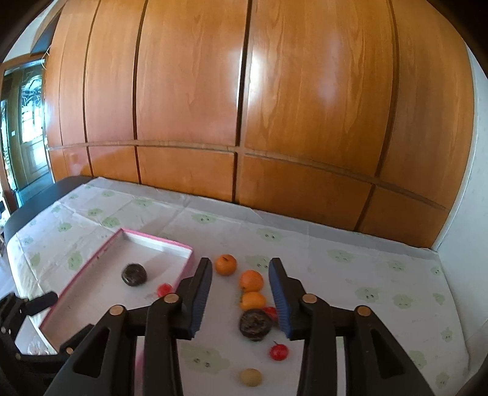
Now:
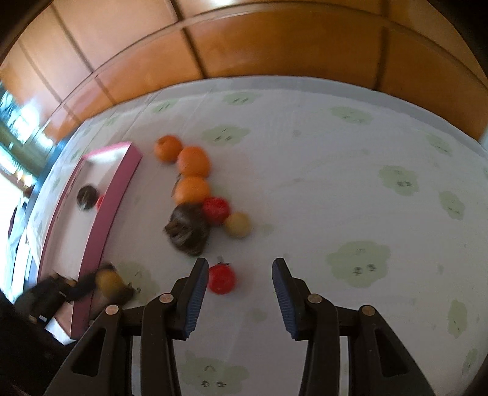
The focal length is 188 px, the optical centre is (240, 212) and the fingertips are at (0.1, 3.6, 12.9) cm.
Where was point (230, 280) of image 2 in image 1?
[285, 353]
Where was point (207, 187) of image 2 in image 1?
[264, 300]
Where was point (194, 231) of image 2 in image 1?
[266, 326]
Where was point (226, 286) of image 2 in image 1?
[283, 355]
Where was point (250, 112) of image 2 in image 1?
[278, 249]
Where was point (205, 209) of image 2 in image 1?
[267, 313]
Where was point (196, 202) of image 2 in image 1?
[259, 309]
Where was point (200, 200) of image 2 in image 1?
[261, 308]
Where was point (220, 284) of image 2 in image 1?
[278, 354]
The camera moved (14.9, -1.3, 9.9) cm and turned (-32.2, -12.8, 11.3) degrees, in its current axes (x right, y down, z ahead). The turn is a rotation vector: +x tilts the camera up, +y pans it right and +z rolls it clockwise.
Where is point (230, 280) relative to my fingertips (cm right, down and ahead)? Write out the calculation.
Match in image 1: (285, 353)
Lens distortion: too large to triangulate
Estimated depth ≈ 14.4 cm
Right of the camera ≈ -0.8 cm
Down from the camera ≈ 5.5 cm
Offset = (right, down, depth) - fingertips = (-0.8, 5.5, 14.4) - (0.1, 3.6, 12.9) = (-0.9, 1.9, 1.5) cm
Between the fingers? no
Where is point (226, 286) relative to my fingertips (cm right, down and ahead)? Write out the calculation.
Match in image 1: (283, 355)
Lens distortion: too large to triangulate
Estimated depth ≈ 14.4 cm
Right of the camera ≈ -1.2 cm
Down from the camera ≈ 6.1 cm
Offset = (right, down, depth) - fingertips = (-1.2, 6.1, 14.4) - (0.1, 3.6, 12.9) = (-1.3, 2.5, 1.5) cm
Between the fingers? no
